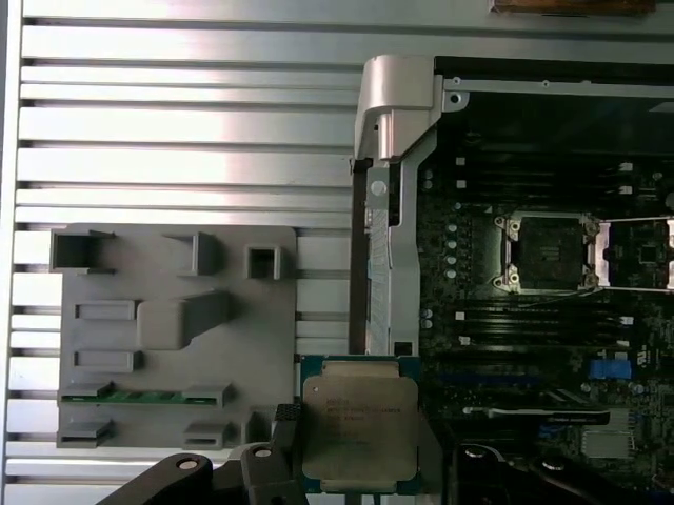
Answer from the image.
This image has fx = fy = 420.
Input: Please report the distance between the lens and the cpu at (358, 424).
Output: about 15.2 centimetres
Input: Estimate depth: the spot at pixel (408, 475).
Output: about 15.1 centimetres
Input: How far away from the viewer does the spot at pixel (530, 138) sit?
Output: about 34.2 centimetres
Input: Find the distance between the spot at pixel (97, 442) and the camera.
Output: about 36.3 centimetres
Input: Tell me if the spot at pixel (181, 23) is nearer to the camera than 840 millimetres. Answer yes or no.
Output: yes
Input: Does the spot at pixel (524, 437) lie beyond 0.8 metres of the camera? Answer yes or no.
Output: no
